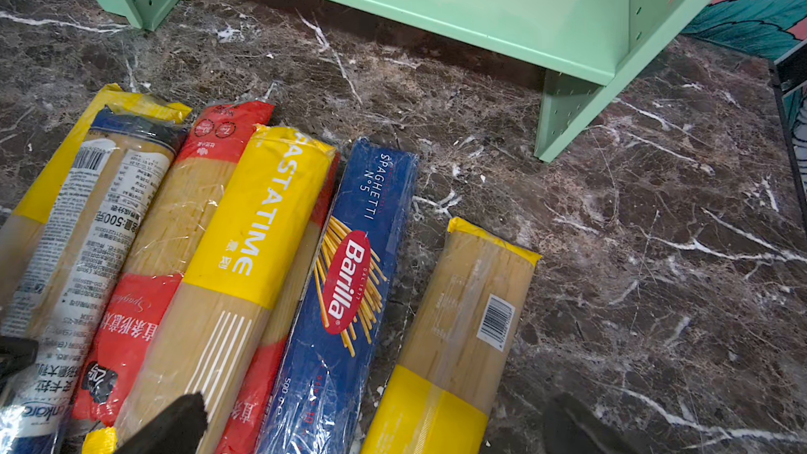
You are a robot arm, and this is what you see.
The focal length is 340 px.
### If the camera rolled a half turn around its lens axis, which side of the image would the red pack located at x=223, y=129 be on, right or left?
right

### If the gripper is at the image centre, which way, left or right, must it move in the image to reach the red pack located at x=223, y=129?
left

